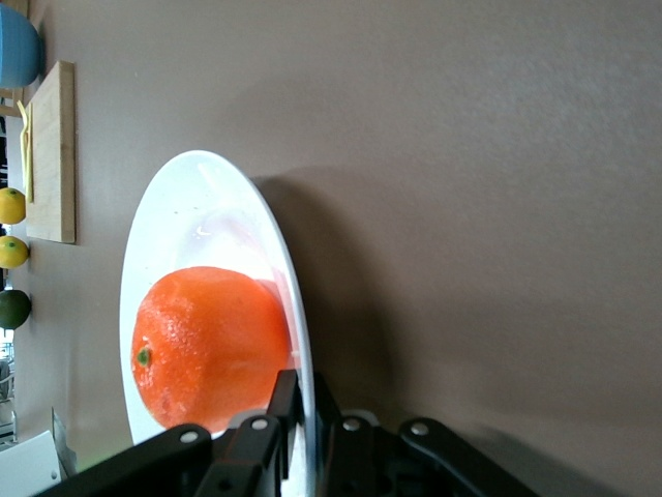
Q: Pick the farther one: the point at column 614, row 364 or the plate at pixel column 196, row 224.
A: the plate at pixel column 196, row 224
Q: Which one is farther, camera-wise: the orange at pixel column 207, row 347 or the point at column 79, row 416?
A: the point at column 79, row 416
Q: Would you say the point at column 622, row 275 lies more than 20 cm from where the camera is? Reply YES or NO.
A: NO
